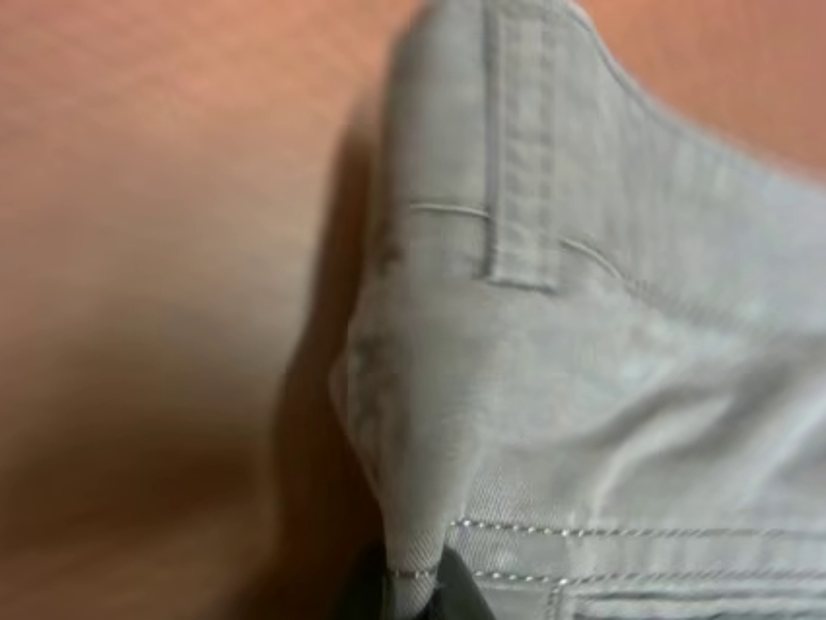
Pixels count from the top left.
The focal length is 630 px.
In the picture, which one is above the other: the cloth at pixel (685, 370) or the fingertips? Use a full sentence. The cloth at pixel (685, 370) appears above the fingertips in the picture.
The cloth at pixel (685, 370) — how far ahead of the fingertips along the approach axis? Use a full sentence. Only counting the approach direction, the cloth at pixel (685, 370) is forward of the fingertip plane by 5.7 centimeters.
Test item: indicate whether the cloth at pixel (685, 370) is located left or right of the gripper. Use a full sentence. Horizontally, the cloth at pixel (685, 370) is offset from the gripper to the right.
